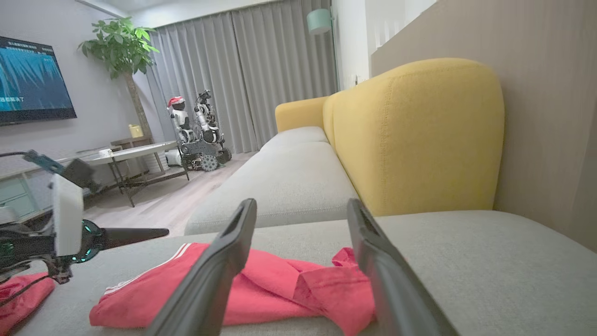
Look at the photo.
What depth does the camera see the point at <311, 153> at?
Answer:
1.25 metres
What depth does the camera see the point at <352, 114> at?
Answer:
0.81 metres
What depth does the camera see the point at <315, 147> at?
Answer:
1.42 metres
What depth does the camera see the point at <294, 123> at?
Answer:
2.84 metres
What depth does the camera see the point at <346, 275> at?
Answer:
0.24 metres
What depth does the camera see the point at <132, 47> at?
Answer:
2.71 metres
